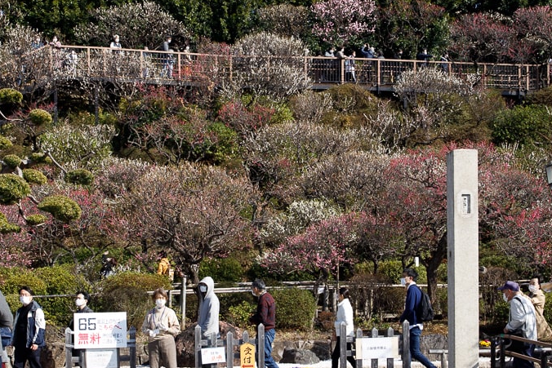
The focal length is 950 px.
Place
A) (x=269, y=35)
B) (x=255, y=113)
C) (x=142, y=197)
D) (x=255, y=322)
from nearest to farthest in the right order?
1. (x=255, y=322)
2. (x=142, y=197)
3. (x=255, y=113)
4. (x=269, y=35)

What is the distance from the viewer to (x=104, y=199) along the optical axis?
23568 mm

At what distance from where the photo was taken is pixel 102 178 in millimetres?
25006

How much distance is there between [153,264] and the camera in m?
22.2

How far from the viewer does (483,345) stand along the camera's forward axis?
1544 cm

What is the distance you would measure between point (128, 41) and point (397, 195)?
18895 millimetres

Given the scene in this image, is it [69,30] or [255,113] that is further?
[69,30]

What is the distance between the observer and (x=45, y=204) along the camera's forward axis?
1540cm

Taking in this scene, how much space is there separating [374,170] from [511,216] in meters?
3.82

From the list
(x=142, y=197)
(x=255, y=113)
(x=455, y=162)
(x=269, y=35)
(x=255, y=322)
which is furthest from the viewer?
(x=269, y=35)

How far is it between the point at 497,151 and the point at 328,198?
6.58 metres

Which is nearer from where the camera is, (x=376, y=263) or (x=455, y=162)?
(x=455, y=162)

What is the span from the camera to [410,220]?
22089 mm

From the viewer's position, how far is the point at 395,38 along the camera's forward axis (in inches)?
1586

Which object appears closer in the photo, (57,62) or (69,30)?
(57,62)

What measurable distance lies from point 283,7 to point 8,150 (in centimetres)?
1803

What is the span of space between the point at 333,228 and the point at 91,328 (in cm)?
944

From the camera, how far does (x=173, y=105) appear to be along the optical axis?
31.1 metres

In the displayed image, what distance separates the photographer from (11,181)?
49.9 feet

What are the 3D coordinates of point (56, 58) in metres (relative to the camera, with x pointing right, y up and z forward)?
(-7.24, 4.15, 31.16)

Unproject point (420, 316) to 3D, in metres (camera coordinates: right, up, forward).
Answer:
(2.13, -1.95, 14.19)

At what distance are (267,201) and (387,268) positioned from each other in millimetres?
4196

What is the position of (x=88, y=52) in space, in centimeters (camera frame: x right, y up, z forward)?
(-629, 441, 3164)
